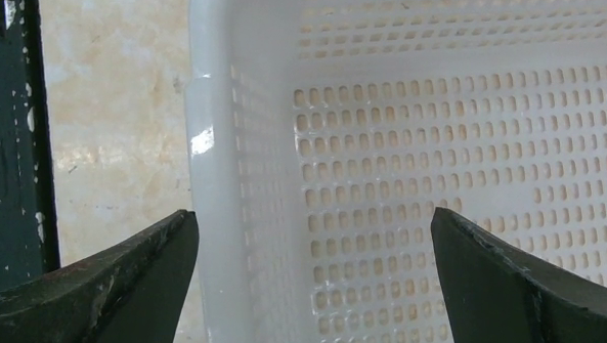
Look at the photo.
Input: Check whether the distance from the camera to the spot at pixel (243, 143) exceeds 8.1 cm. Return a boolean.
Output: true
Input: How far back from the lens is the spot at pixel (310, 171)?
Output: around 28.3 cm
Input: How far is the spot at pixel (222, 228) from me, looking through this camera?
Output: around 17.4 cm
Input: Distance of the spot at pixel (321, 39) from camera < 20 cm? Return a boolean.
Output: false
